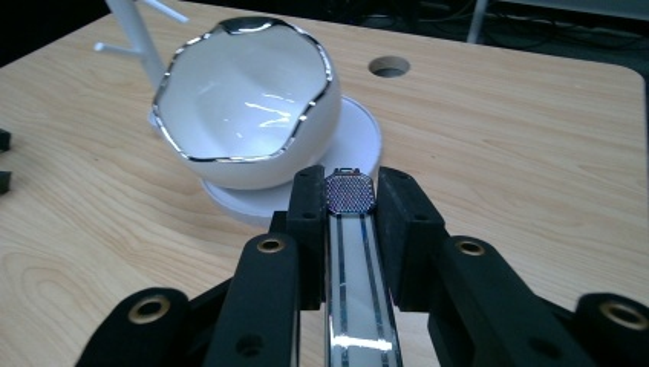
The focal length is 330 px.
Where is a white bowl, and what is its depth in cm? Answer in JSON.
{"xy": [247, 103], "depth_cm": 30.3}
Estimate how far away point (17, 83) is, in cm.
47.0
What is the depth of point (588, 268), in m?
0.216
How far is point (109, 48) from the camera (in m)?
0.263
